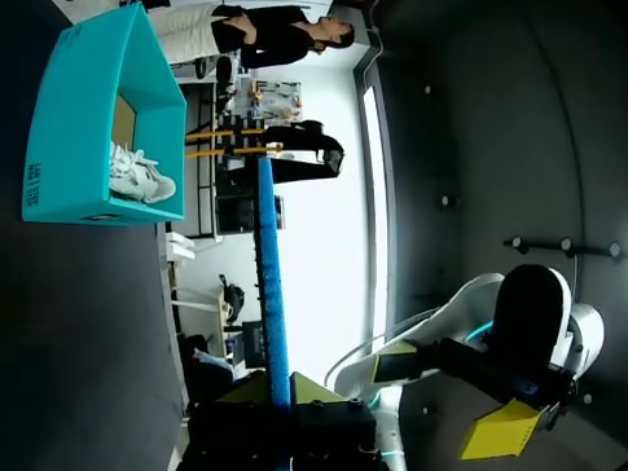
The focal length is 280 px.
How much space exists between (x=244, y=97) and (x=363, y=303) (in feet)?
9.746

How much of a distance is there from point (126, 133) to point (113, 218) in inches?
11.10

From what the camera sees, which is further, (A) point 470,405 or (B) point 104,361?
(A) point 470,405

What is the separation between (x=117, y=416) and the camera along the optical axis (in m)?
0.325

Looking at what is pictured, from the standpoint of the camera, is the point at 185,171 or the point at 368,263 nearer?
the point at 185,171

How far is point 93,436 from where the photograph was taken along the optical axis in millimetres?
232

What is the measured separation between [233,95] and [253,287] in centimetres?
222.5

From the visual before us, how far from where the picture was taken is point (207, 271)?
2932mm

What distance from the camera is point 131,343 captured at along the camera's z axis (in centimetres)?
46.9

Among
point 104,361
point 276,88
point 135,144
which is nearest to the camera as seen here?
point 104,361

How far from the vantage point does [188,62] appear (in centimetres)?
186.3

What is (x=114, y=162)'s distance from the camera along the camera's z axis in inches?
12.07

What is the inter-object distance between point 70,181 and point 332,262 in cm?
316.4

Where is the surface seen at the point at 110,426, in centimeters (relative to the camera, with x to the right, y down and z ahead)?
(-35.4, 32.8, 29.1)

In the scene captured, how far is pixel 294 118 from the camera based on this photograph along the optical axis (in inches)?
125.23

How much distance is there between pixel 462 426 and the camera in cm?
233.3

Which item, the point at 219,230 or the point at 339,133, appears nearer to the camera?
the point at 219,230

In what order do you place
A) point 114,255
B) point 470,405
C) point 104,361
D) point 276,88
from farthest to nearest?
point 276,88
point 470,405
point 114,255
point 104,361

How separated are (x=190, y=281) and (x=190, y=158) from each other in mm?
1434

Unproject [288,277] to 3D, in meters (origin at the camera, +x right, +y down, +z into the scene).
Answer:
(-0.299, 0.487, 3.137)

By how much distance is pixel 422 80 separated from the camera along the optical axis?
3.135 m

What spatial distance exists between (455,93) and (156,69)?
3.202 m

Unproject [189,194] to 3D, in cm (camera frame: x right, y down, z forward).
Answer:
(-138.7, -49.2, 285.2)
